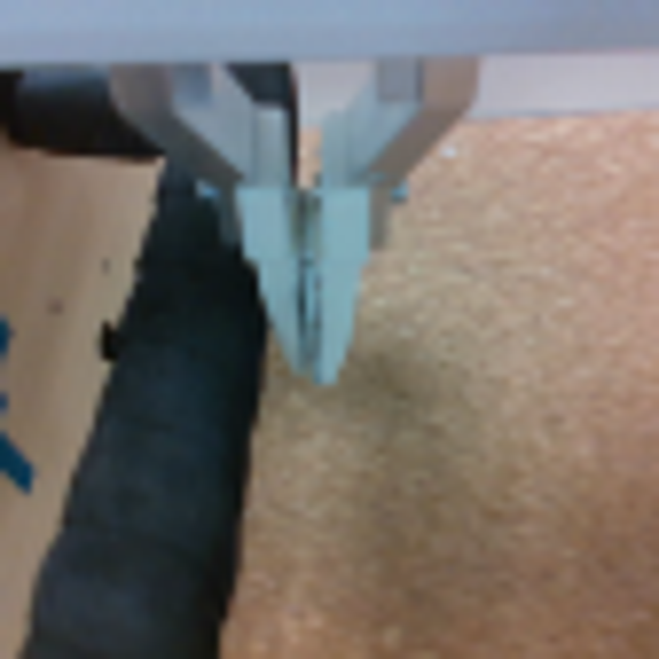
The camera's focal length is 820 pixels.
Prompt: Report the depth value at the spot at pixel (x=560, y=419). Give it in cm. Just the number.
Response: 31.0

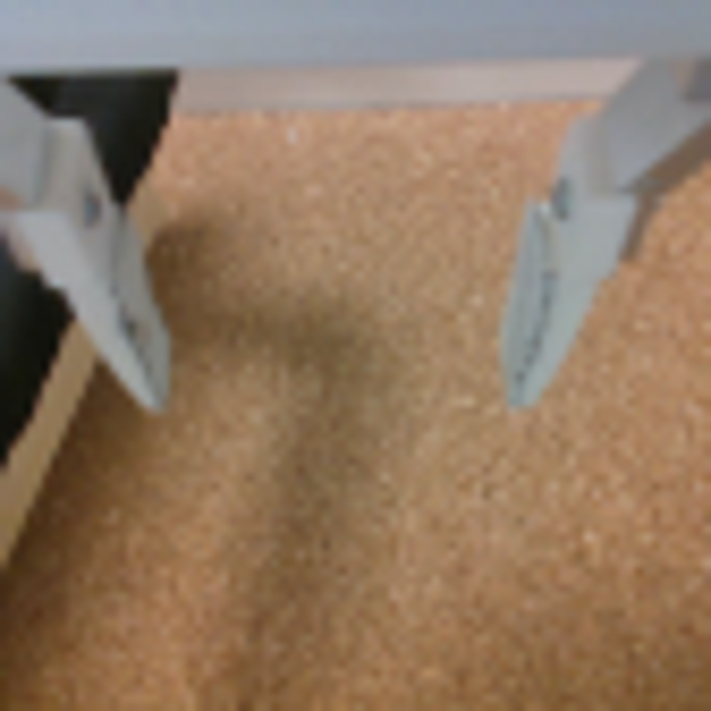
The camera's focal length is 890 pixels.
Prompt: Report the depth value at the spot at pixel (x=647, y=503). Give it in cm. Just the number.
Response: 32.4

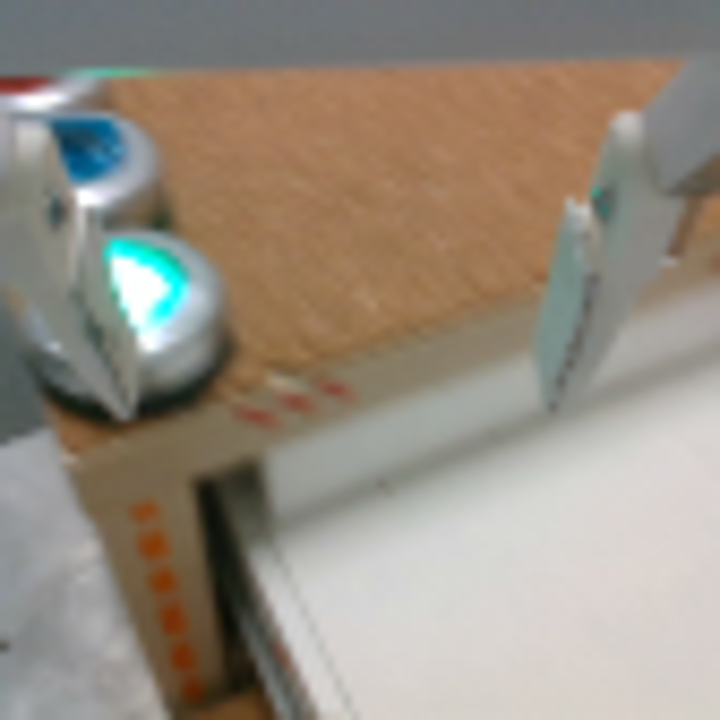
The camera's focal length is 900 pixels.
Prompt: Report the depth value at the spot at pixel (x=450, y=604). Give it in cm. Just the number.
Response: 30.1

